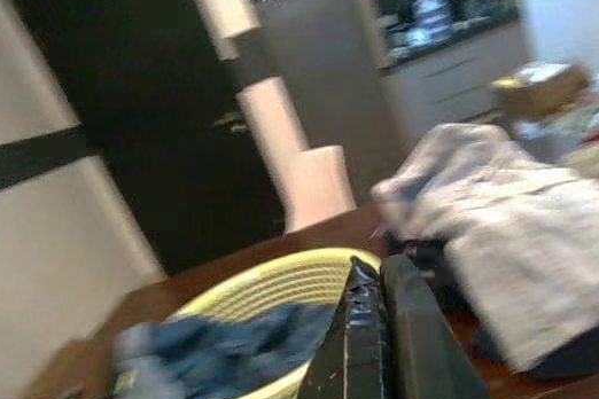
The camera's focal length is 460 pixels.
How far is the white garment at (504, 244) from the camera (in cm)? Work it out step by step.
Actual size ~ 13.5 cm
Edge pixels: (460, 282), (583, 179)
Apparent size = sqrt((583 - 460)**2 + (282 - 179)**2) = 160 px
Depth = focal length * actual size / apparent size = 460 * 13.5 / 160 = 38.8 cm
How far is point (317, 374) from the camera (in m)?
0.071
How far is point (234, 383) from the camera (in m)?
0.448
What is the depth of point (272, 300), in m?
0.597
